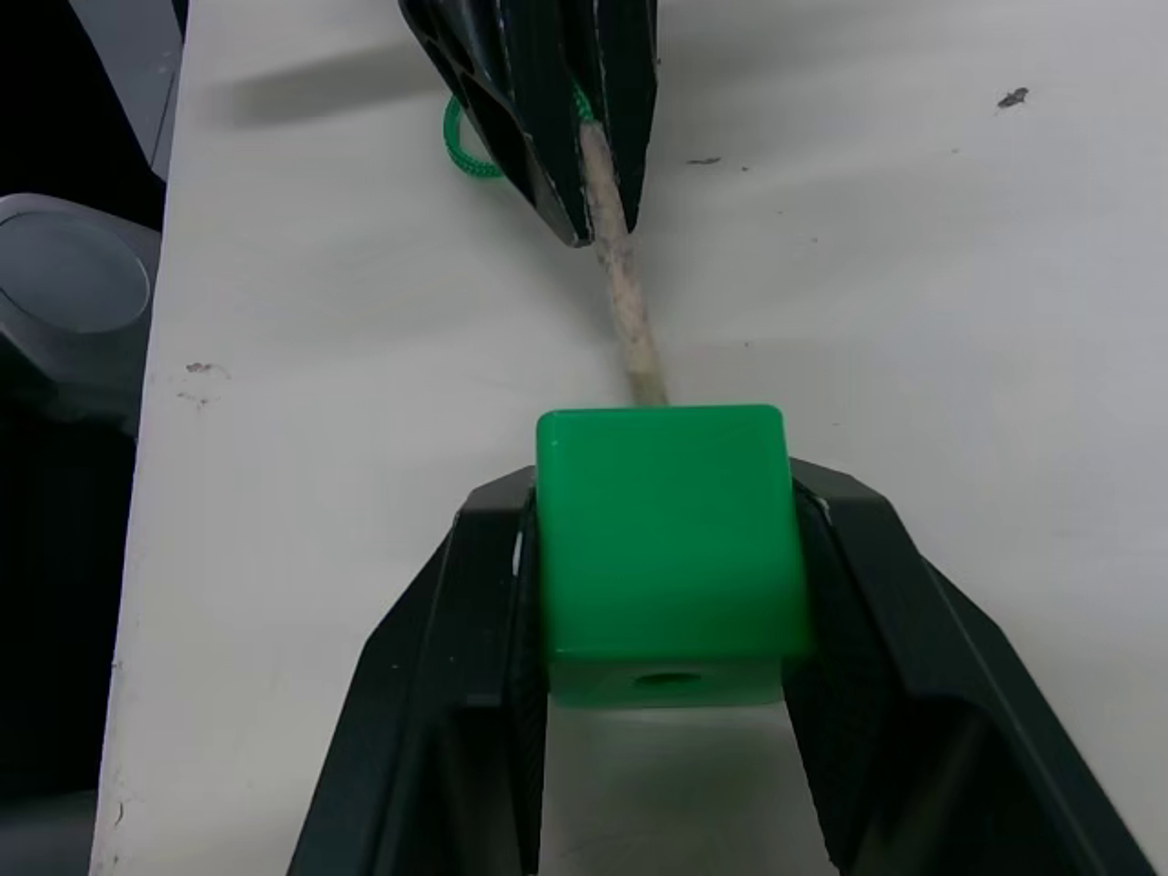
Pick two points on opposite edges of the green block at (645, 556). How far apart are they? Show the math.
Real size ≈ 2.7 cm
Edge pixels: (541, 561), (802, 551)
Apparent size = √((802 - 541)² + (561 - 551)²) = 261 px
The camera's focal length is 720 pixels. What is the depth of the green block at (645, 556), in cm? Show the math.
Depth = focal length · real size / apparent size = 720 · 2.7 / 261 = 7.4 cm
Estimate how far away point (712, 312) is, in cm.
11.3
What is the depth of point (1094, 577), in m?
0.09
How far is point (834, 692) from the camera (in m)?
0.07
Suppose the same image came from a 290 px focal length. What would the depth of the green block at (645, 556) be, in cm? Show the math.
Depth = focal length · real size / apparent size = 290 · 2.7 / 261 = 3.0 cm
